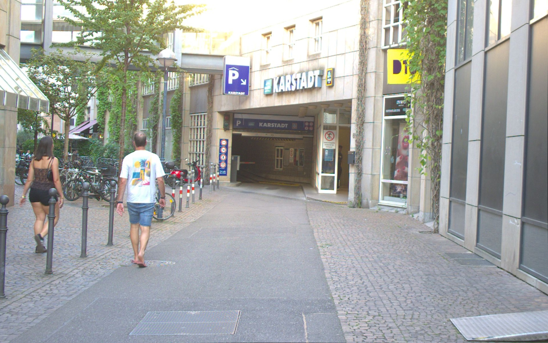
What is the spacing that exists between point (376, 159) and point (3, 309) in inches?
782

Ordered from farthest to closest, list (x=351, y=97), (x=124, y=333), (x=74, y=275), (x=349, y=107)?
(x=349, y=107), (x=351, y=97), (x=74, y=275), (x=124, y=333)

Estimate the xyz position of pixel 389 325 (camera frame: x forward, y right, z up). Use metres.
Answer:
(8.94, 1.07, -1.42)

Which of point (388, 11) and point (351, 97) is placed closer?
point (388, 11)

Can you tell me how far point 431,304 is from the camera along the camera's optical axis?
1011 centimetres

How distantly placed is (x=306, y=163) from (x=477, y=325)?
38317mm

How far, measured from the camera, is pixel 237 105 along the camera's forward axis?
136 feet

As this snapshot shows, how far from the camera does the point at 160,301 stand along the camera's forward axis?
10149 mm

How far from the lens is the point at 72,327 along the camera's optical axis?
8.81m

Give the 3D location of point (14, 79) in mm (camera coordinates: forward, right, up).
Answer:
(20974, -5529, 1895)

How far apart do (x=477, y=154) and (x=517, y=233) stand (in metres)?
3.41

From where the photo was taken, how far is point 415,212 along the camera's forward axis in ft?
85.4

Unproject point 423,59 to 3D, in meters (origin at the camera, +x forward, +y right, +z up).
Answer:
(22.77, 3.51, 2.52)

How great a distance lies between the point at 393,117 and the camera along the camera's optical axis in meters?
28.2

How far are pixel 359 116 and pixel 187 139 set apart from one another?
587 inches

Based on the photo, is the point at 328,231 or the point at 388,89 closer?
the point at 328,231

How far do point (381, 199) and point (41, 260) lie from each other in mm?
15996

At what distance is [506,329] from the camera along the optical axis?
848cm

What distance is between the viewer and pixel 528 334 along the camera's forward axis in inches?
320

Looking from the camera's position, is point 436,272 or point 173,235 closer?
point 436,272

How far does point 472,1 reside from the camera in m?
19.1

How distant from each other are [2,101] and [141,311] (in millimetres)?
10839

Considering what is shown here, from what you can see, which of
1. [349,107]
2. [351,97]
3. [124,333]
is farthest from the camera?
[349,107]
